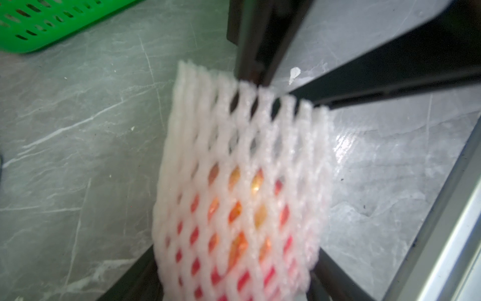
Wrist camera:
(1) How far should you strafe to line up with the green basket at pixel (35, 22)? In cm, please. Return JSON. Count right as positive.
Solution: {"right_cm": -14}
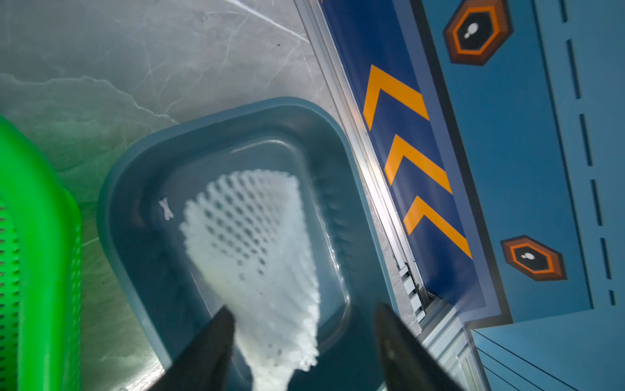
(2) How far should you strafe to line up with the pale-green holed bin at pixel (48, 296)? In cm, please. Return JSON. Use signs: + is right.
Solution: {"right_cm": -10}
